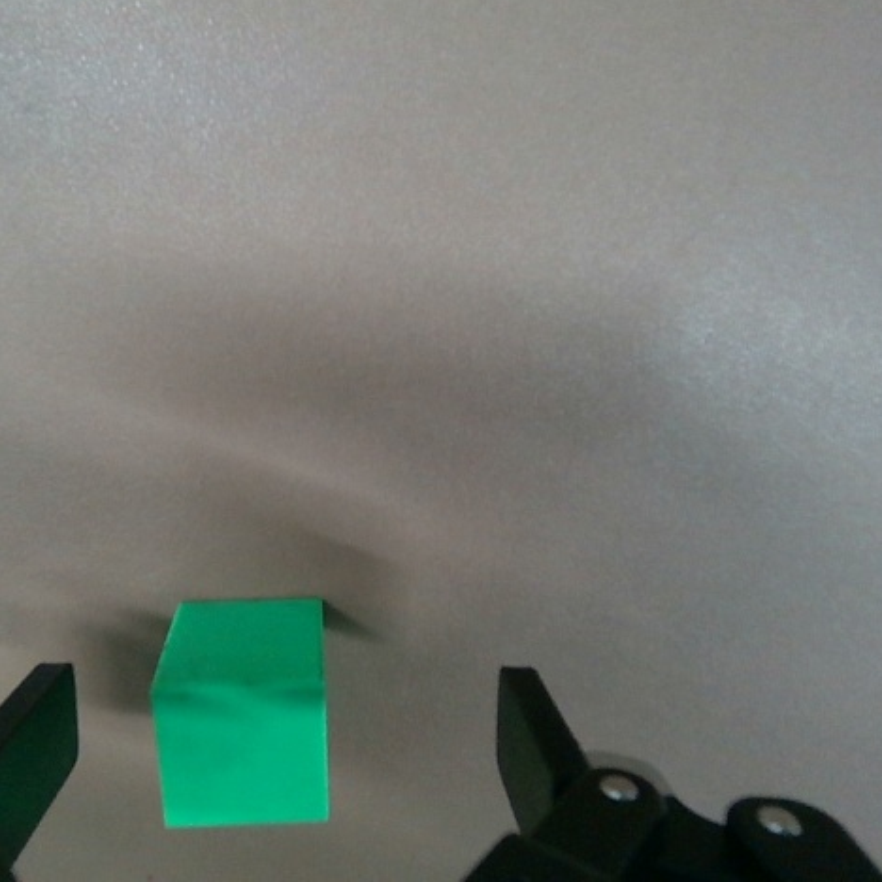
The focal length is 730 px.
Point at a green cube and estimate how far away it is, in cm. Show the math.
Location: (244, 709)
Edge pixels: (235, 599), (243, 824)
Apparent size = √((243 - 235)² + (824 - 599)²) = 225 px
True size ≈ 4.5 cm
Depth = focal length × true size / apparent size = 730 × 4.5 / 225 = 14.6 cm
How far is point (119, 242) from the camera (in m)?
0.145
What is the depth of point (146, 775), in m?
0.178
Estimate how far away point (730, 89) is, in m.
0.139
